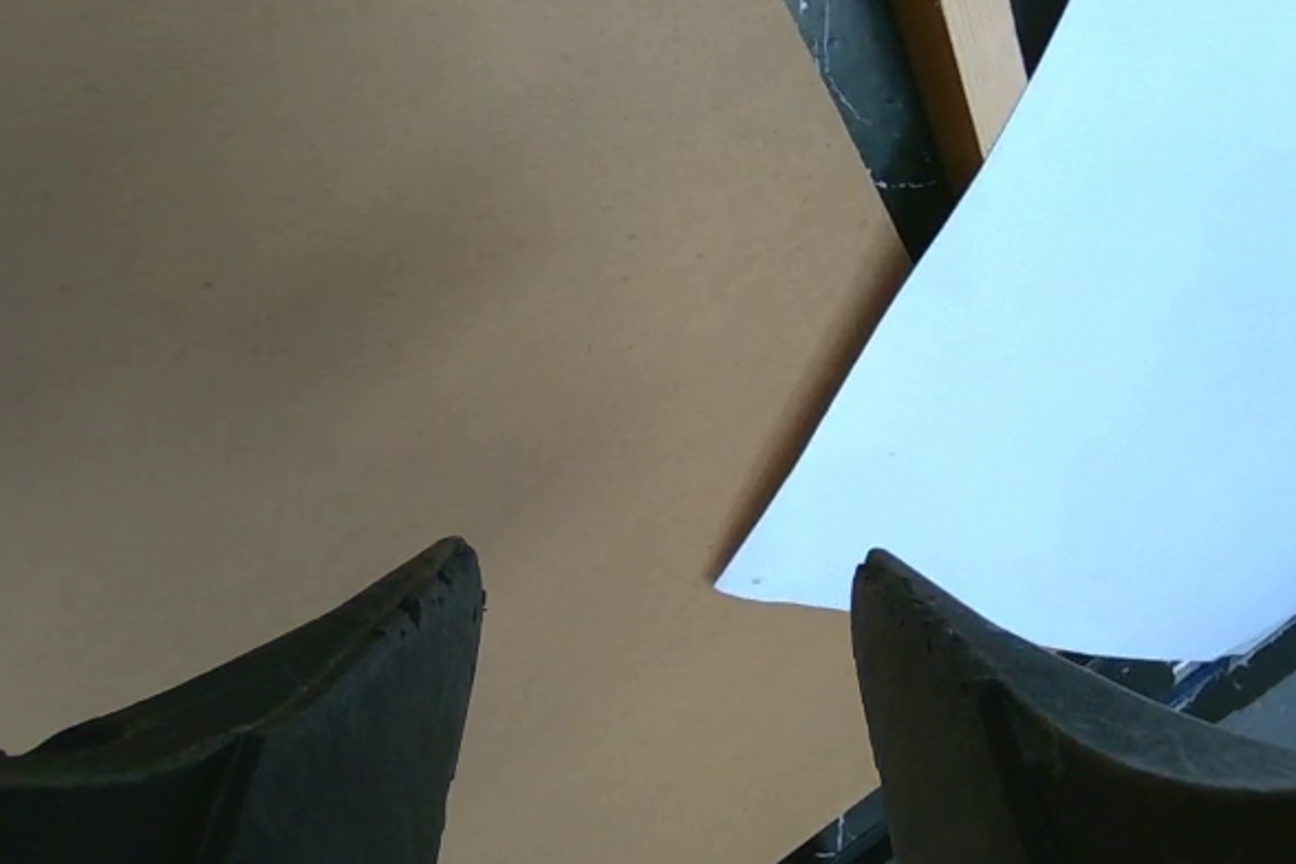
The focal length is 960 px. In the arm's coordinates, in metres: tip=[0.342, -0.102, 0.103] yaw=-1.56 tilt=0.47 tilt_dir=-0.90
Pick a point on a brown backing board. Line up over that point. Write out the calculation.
Brown backing board: pixel (327, 239)
Going straight down, the gripper lands at: (533, 338)
Error right in the picture ≈ -0.038 m
Error up in the picture ≈ 0.028 m
Picture right, in the arm's axes = (cos(yaw), sin(yaw)) = (cos(-1.56), sin(-1.56)) = (0.011, -1.000)
Picture up, in the arm's axes = (-sin(yaw), cos(yaw)) = (1.000, 0.011)
Move = error right * picture right + error up * picture up = -0.038 * (0.011, -1.000) + 0.028 * (1.000, 0.011) = (0.028, 0.038) m
New position = tip + move = (0.342, -0.102) + (0.028, 0.038) = (0.370, -0.064) m
Distance to move = sqrt(0.028^2 + 0.038^2) = 0.047 m
Lined up already (within 0.02 m)? 0.047 >= 0.02, so no
